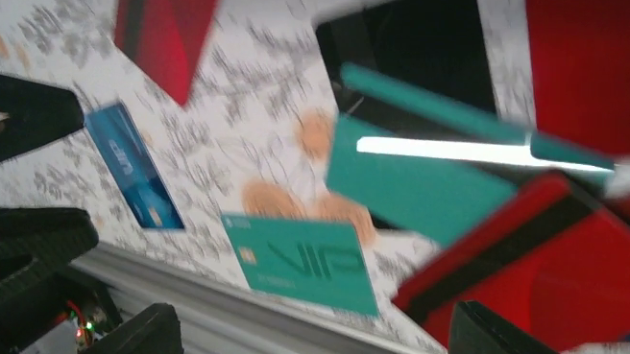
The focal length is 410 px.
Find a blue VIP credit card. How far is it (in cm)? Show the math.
Location: (110, 126)
Edge pixels: (101, 108), (165, 229)
Size in pixels = √((165 − 101)² + (229 − 108)²) = 137 px
True size ≈ 8.4 cm
Depth = focal length × true size ÷ size in pixels = 410 × 8.4 ÷ 137 = 25.1 cm
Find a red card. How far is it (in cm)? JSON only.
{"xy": [551, 264], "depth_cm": 13.1}
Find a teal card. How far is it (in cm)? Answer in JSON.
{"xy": [300, 257], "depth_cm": 20.6}
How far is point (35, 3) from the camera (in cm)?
22.9
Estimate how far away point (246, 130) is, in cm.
18.5
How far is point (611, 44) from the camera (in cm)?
10.0
